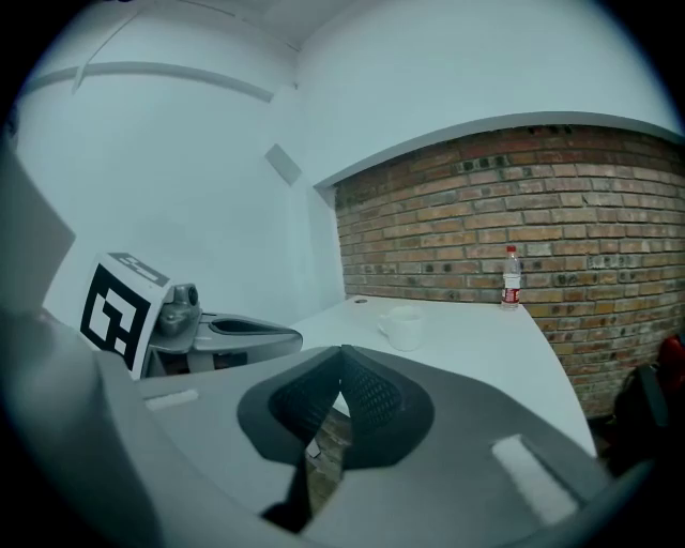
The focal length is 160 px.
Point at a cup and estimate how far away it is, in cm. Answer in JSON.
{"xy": [404, 326], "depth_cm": 35.8}
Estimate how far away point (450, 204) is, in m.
0.560
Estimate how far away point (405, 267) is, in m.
0.729
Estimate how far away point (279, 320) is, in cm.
81.3
